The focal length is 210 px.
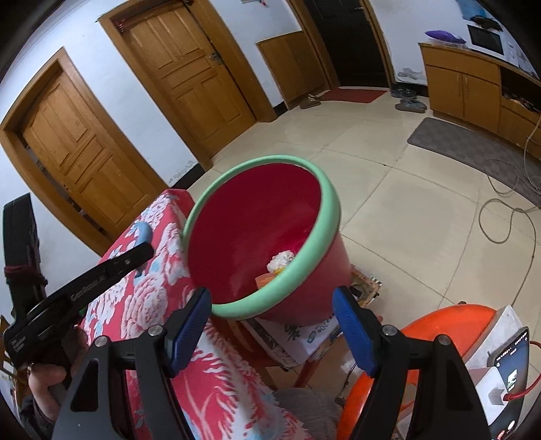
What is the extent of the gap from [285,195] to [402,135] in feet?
3.921

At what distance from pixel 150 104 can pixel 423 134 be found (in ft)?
6.722

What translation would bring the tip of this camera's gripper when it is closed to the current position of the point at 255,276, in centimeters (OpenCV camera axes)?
(-3.6, 5.5, 32.7)

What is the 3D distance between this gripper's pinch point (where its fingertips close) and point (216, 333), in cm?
9.4

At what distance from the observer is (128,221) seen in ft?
5.999

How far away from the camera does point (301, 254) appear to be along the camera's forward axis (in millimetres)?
181

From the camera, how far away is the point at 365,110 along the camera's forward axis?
1.417m

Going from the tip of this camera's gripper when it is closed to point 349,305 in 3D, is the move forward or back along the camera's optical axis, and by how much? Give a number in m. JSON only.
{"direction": "back", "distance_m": 0.038}

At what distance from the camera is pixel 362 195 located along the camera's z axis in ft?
2.909

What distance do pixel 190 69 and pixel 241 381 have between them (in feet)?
7.658

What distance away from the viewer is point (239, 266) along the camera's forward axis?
1.401 feet

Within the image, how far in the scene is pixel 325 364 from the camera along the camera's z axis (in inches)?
21.18

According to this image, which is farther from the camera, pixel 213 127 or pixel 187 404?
pixel 213 127

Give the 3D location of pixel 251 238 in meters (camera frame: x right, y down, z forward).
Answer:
(-0.041, 0.007, 0.428)

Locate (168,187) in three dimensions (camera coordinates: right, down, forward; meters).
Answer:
(-0.946, -0.436, 1.705)

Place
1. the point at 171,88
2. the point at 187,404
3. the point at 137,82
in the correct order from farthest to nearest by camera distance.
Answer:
the point at 171,88, the point at 137,82, the point at 187,404

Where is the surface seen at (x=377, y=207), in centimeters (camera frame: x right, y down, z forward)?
(46.1, -11.9, 81.0)

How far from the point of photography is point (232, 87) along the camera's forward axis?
1.827m

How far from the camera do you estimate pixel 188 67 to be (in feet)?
4.691

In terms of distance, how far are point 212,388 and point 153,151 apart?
73.33 inches

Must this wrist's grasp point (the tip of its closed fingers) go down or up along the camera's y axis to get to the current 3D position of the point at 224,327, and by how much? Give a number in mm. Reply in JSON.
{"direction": "down", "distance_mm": 71}

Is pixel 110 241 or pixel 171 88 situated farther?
pixel 110 241

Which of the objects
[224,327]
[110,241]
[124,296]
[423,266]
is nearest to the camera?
[224,327]

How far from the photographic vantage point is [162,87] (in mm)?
1372

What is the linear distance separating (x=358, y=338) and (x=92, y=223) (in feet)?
8.149

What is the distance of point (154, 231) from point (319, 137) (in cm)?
139.9

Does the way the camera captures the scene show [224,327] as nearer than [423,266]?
Yes
